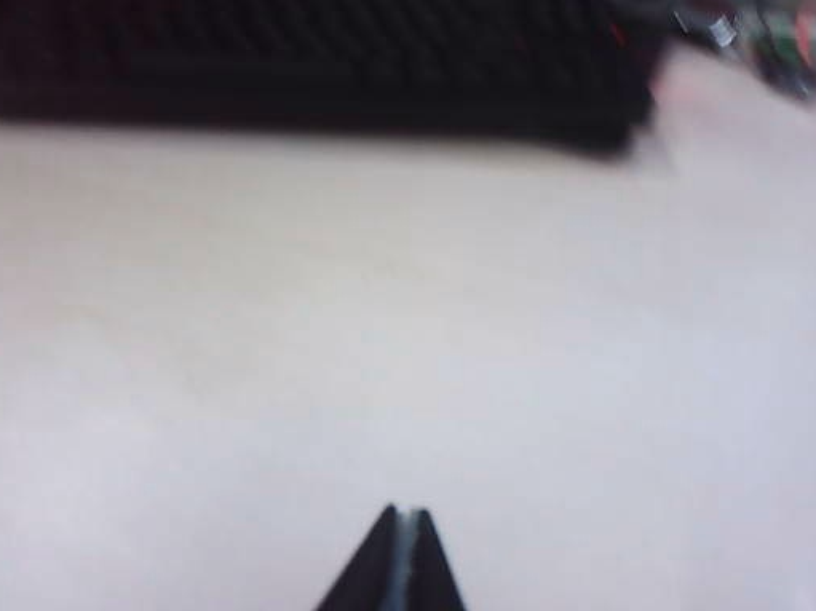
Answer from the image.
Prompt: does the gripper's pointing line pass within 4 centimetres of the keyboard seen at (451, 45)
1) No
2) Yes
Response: 2

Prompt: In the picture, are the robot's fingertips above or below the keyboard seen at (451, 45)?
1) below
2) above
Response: 1

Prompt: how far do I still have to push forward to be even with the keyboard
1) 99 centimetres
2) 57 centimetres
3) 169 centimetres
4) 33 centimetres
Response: 4

